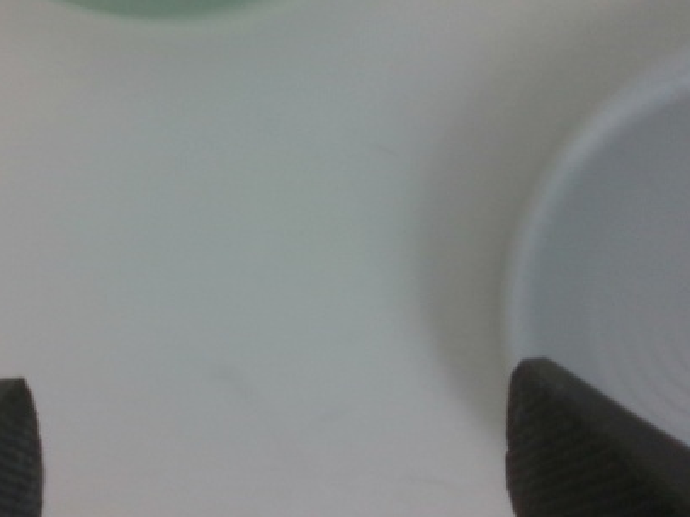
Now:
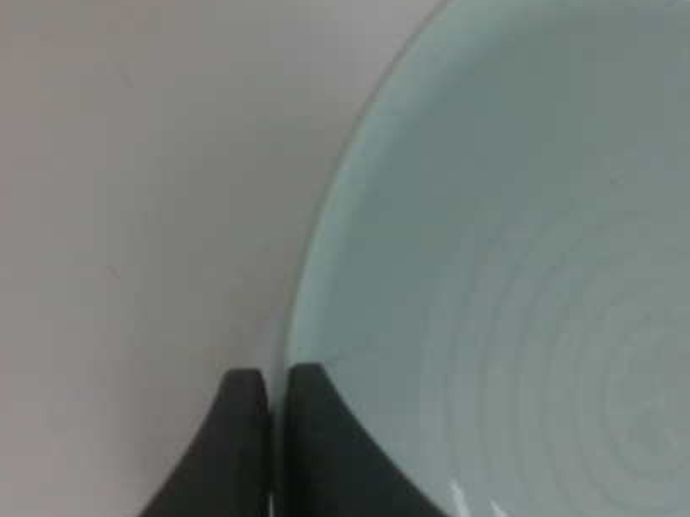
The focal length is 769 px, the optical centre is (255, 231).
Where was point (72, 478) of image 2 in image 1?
[366, 316]
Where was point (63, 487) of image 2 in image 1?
[360, 323]
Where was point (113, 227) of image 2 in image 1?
[386, 90]
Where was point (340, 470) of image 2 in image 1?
on the gripper
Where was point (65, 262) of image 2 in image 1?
[345, 128]
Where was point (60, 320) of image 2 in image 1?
[345, 182]
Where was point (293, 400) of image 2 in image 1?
on the gripper
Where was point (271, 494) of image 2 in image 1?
on the gripper
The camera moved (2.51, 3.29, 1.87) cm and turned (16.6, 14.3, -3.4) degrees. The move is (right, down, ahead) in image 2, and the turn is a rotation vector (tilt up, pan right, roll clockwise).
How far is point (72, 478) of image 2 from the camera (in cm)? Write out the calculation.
Match in image 1: (366, 316)
Lens distortion: small
With the camera's turn undone = (366, 316) rotated by (-16.6, -14.3, 3.4) degrees = (160, 557)
Shift in x = 160 - 72 = 88 px
Pixels from centre = 160 - 255 = -95 px
Depth = (focal length × move right - pixels from centre × move ahead) / shift = (769 × 2.51 - (-95) × 1.87) / 88 = (1930.19 - (-177.65)) / 88 = 2107.84 / 88 = 24.0 cm
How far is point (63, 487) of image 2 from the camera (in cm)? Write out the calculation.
Match in image 1: (360, 323)
Lens distortion: small
With the camera's turn undone = (360, 323) rotated by (-16.6, -14.3, 3.4) degrees = (153, 566)
Shift in x = 153 - 63 = 90 px
Pixels from centre = 153 - 255 = -102 px
Depth = (focal length × move right - pixels from centre × move ahead) / shift = (769 × 2.51 - (-102) × 1.87) / 90 = (1930.19 - (-190.74)) / 90 = 2120.93 / 90 = 23.6 cm
